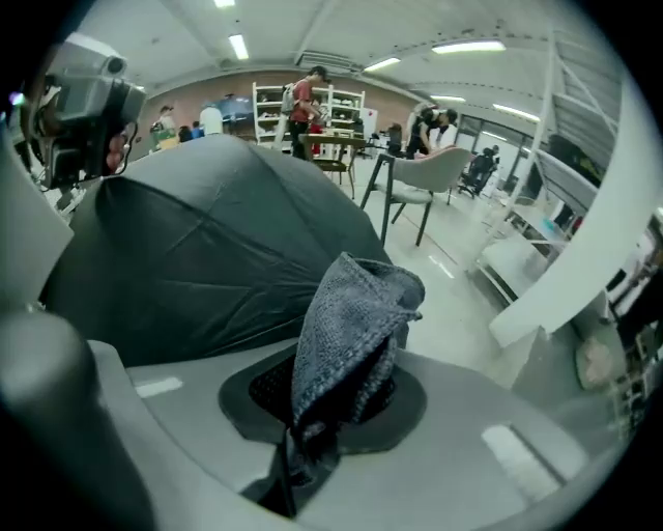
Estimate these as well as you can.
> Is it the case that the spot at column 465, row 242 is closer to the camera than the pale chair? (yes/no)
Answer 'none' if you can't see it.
No
